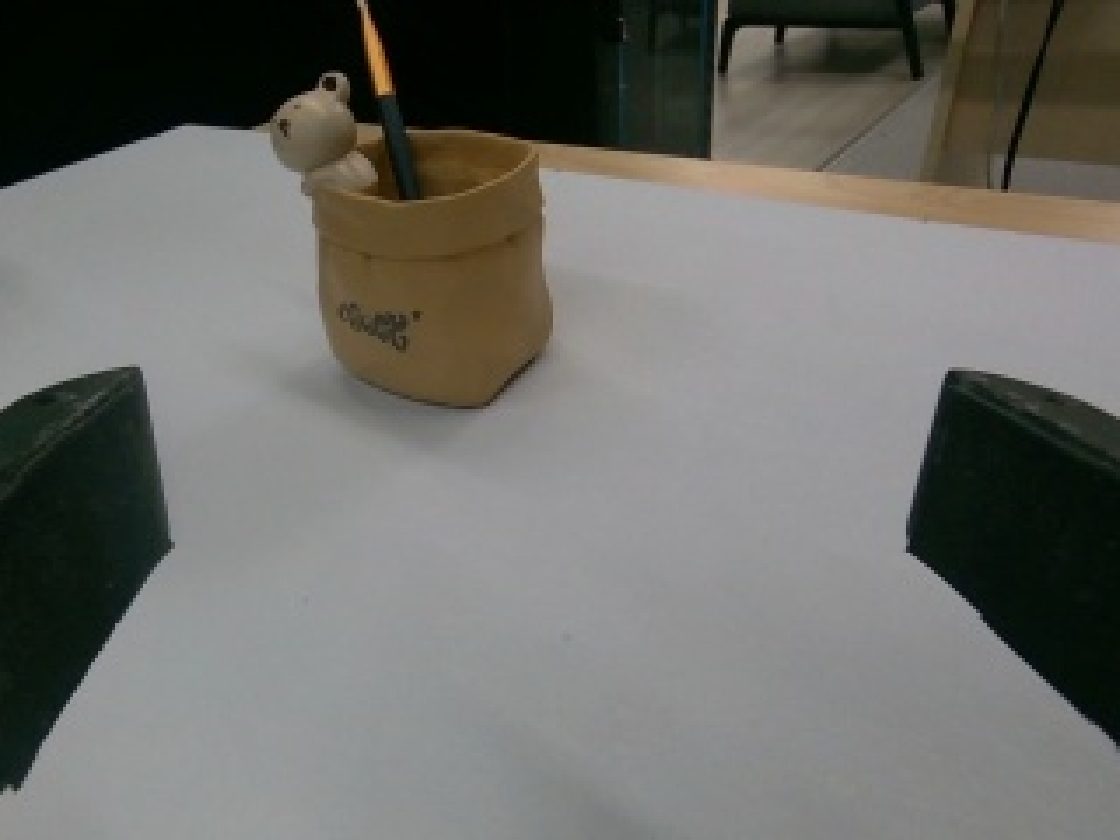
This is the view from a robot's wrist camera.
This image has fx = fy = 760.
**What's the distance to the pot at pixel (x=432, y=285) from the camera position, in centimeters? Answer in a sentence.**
The z-distance from the camera to the pot at pixel (x=432, y=285) is 23.8 cm.

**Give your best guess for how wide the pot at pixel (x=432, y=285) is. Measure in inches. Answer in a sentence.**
Width-wise, the pot at pixel (x=432, y=285) comes in at 3.0 in.

